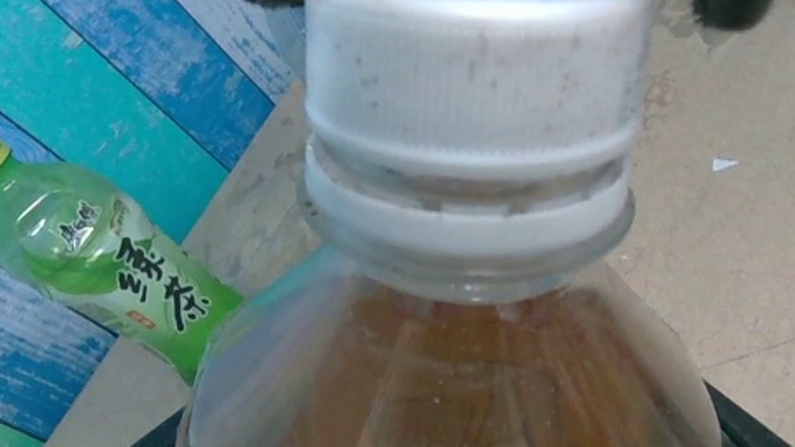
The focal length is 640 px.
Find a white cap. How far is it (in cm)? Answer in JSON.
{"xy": [482, 66], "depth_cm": 4.4}
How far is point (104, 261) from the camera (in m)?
0.329
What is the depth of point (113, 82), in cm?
57.3
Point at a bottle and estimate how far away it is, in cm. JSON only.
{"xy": [66, 233], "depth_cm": 31.7}
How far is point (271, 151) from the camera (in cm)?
62.8
